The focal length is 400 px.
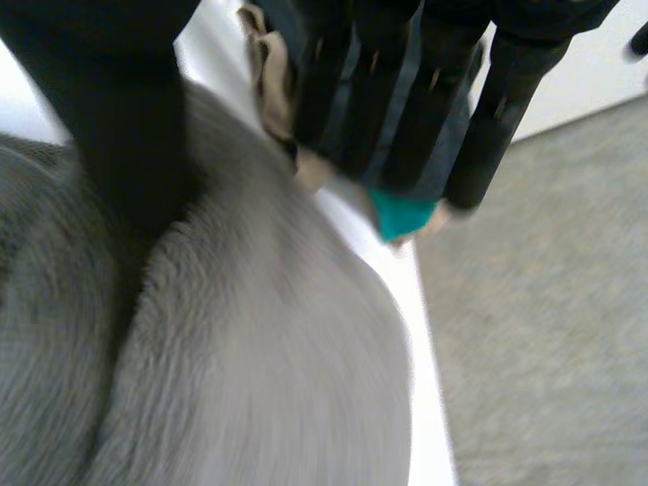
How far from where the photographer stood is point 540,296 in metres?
0.650

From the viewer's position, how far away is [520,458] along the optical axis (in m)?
0.550

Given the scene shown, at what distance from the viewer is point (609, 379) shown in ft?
1.794

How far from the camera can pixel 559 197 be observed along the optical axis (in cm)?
72.1

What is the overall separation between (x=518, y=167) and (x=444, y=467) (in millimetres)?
572

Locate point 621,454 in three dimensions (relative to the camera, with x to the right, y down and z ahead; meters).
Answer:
(0.382, 0.272, 0.502)

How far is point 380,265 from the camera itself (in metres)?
0.543

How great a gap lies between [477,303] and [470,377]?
12.9 cm

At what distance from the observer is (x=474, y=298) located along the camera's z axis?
2.311 ft

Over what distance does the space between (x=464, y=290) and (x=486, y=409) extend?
8.08 inches

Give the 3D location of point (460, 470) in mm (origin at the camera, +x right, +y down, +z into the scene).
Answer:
(204, 337, 577)

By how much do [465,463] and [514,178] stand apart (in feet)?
1.726

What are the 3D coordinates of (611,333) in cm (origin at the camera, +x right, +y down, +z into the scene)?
(42.2, 13.6, 57.4)

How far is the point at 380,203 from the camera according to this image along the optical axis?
0.543 meters

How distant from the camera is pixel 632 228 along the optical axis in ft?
2.072

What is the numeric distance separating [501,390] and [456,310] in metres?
0.151

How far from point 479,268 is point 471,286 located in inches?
1.48

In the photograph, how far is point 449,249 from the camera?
78.2 centimetres
